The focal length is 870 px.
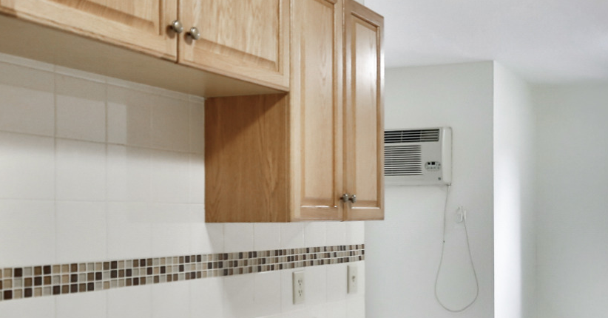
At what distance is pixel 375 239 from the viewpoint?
5.66 metres

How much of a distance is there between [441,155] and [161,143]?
3046mm

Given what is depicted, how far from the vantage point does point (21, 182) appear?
7.16 ft

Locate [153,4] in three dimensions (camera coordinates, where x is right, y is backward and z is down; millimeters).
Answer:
(-340, -2138, -359)

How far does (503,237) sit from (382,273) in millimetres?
837

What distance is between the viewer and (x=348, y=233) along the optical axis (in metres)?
3.40

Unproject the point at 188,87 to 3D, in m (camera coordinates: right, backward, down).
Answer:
(-0.32, -2.58, -0.20)

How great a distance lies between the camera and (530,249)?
19.5 feet

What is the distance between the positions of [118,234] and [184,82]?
45cm

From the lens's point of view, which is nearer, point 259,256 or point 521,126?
point 259,256

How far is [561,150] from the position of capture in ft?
19.7

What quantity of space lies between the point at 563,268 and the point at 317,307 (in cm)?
328

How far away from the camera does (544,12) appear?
3983mm

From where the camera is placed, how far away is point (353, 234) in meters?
3.44

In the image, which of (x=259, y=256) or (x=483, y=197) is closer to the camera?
(x=259, y=256)

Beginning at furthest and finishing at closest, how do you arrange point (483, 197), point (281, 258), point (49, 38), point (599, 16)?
1. point (483, 197)
2. point (599, 16)
3. point (281, 258)
4. point (49, 38)

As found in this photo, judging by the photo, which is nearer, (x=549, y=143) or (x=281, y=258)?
(x=281, y=258)

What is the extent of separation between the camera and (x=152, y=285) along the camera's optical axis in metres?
2.53

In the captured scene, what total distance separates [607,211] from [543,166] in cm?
58

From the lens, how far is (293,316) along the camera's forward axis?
3066 mm

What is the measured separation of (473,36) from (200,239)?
2.39m

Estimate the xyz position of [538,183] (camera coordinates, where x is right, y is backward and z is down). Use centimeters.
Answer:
(169, -609, 17)

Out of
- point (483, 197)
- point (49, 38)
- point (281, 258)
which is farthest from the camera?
point (483, 197)
